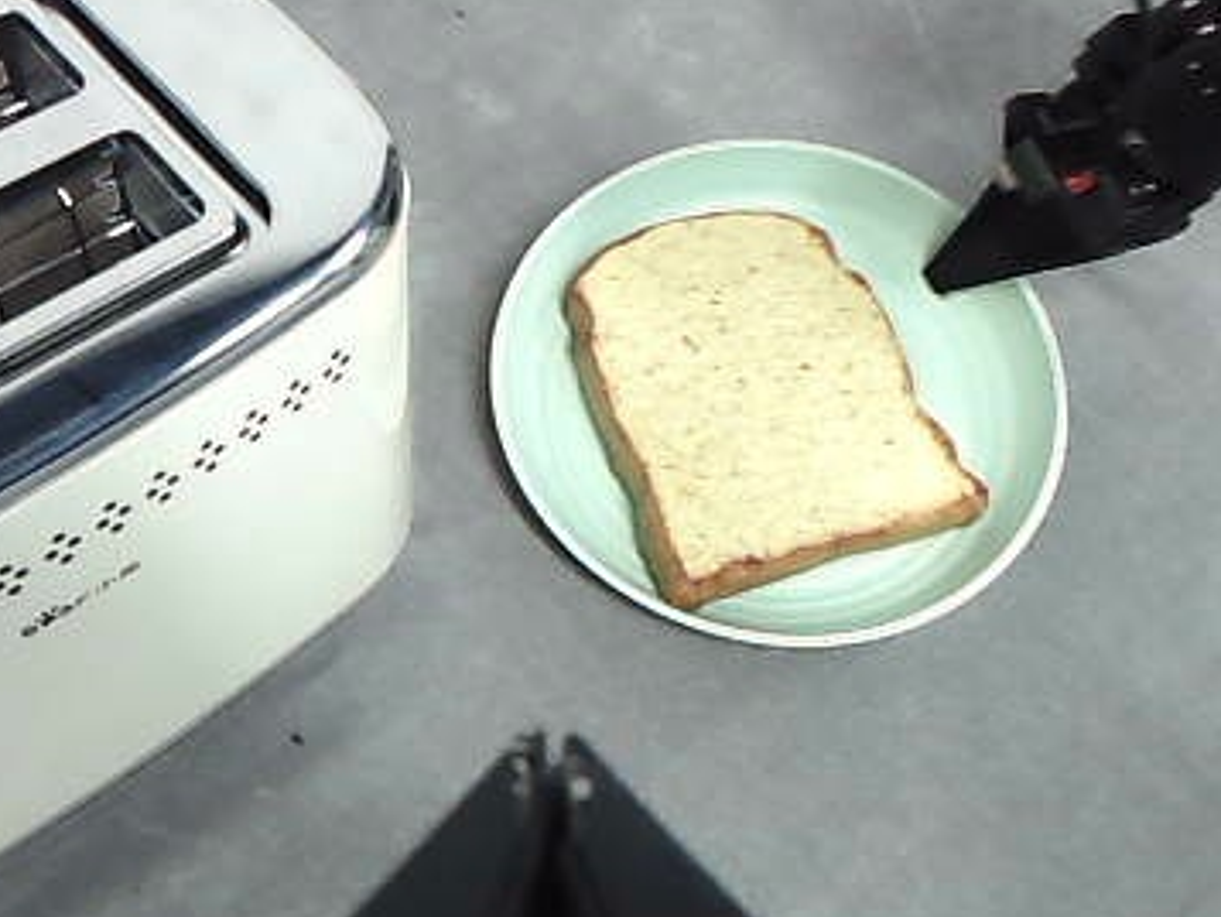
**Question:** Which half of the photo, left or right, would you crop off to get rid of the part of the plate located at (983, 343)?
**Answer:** right

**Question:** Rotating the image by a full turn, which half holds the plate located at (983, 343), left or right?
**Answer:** right

